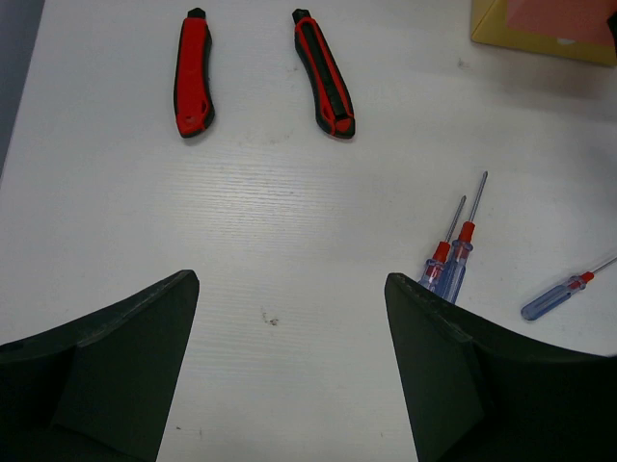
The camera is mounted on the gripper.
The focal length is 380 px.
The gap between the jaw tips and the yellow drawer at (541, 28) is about 35.9 cm.
